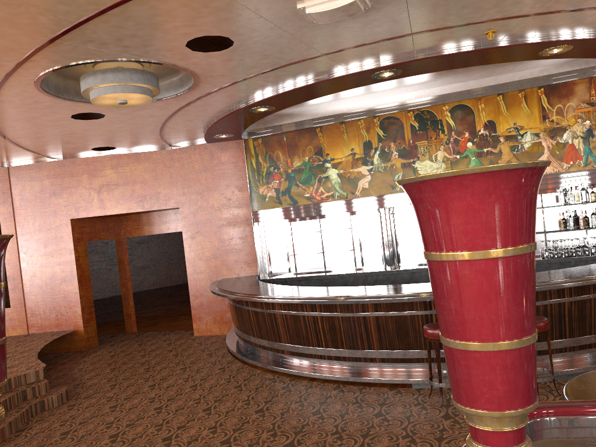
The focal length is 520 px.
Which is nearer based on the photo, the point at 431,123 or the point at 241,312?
the point at 241,312

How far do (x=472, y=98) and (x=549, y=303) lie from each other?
383 centimetres

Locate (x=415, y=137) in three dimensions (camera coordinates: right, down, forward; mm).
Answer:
(1924, -1518, 8424)

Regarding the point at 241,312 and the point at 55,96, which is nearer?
the point at 55,96

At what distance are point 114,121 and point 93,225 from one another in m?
3.53

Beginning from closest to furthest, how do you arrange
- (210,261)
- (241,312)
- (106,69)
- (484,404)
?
(484,404)
(106,69)
(241,312)
(210,261)

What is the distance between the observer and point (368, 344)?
234 inches

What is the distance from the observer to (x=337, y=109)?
879 cm

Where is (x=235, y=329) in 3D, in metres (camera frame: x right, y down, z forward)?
(-0.99, 1.56, 8.20)

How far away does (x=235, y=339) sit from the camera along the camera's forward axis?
859 cm

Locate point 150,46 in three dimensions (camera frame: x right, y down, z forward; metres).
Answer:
(-1.29, -1.61, 4.51)

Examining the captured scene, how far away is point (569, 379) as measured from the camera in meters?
5.36

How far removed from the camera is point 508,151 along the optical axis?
7942mm

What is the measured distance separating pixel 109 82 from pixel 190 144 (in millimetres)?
4440

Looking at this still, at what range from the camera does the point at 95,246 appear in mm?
18694

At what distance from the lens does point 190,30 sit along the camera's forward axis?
4258 millimetres

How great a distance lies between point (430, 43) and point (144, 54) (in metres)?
2.85

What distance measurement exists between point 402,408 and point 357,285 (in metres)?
3.68

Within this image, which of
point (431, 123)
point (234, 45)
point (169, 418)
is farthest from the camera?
point (431, 123)

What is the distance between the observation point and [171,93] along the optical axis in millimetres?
6186

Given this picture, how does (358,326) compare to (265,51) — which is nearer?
(265,51)

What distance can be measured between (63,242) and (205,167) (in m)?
2.99

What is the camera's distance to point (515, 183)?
1206mm
